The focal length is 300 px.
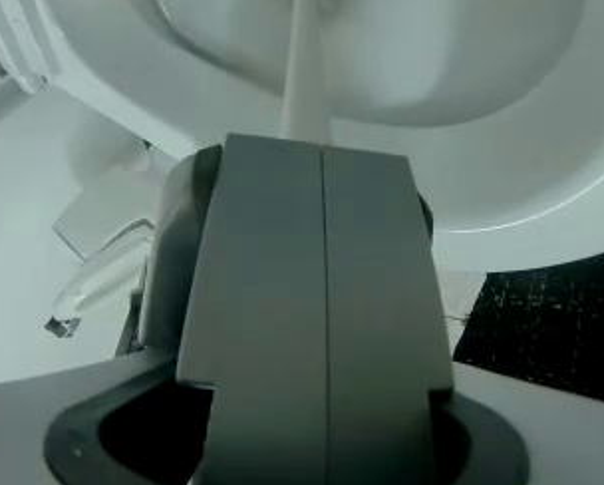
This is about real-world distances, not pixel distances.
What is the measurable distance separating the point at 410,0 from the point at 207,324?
0.281 metres

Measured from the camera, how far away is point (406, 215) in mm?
95

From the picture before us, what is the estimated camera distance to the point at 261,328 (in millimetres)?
72

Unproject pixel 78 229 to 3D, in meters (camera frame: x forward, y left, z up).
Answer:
(0.827, 0.711, 0.024)

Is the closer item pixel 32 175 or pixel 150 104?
pixel 150 104

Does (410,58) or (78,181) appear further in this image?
(78,181)

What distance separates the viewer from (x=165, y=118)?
8.61 inches

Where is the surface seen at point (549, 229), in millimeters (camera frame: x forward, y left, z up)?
(114, -110, 3)

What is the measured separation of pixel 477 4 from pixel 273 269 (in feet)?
0.799

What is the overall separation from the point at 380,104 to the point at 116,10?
27.4 cm

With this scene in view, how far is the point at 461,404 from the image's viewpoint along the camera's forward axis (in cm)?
7.0

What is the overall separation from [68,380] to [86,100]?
0.326 metres

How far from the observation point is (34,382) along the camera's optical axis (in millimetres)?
63

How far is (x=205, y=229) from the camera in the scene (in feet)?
0.266

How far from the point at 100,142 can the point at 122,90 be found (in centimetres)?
99.7

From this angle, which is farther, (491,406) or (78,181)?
(78,181)

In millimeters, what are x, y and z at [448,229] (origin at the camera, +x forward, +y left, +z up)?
(151, -77, 6)

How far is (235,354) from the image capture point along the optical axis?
6.8 centimetres

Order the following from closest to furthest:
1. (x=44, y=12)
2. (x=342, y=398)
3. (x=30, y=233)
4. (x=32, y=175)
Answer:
(x=342, y=398), (x=44, y=12), (x=32, y=175), (x=30, y=233)

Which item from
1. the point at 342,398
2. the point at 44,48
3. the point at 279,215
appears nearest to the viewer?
the point at 342,398

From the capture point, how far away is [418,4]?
19.7cm

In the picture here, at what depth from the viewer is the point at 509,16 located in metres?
0.152

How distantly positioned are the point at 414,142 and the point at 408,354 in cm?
15.4
